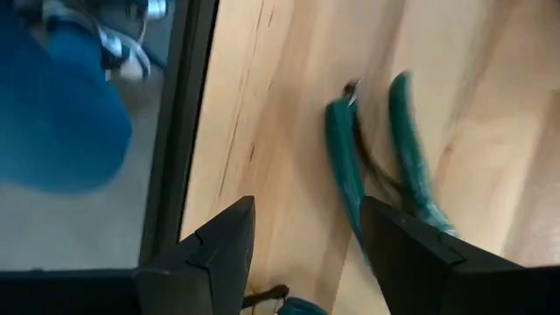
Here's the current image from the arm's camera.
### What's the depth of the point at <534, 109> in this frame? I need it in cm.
14.8 centimeters

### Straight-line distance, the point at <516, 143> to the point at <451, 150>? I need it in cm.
3.5 centimeters

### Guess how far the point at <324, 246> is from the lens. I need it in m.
0.156 meters

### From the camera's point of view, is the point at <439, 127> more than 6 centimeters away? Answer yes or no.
yes

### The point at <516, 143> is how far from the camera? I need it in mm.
150 millimeters

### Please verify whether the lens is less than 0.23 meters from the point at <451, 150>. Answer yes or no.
yes

